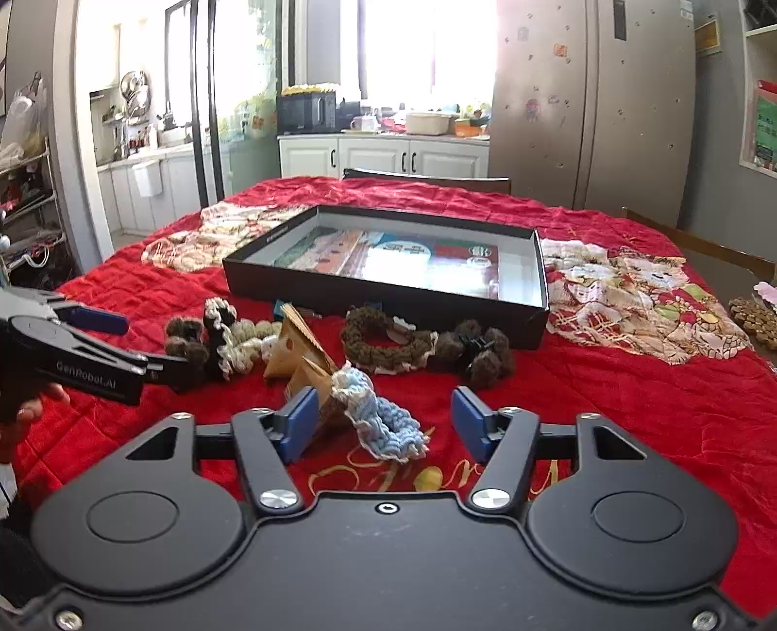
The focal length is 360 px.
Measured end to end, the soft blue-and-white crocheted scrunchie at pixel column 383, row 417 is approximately 68 mm.
